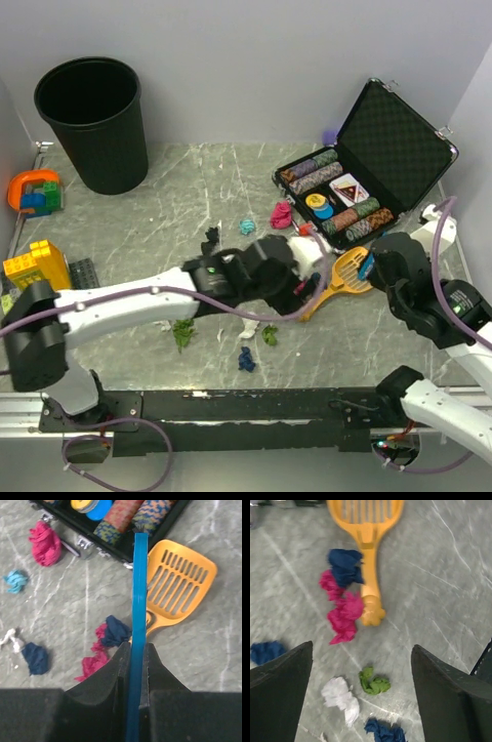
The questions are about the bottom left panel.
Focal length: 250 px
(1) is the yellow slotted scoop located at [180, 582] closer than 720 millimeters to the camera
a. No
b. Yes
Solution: b
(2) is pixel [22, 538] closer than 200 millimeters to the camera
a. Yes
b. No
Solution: b
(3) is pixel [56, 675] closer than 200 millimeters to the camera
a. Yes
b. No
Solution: b
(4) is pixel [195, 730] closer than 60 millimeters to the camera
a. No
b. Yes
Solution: b
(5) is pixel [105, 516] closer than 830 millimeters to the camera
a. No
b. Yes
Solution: b
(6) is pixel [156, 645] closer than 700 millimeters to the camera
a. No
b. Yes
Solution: b
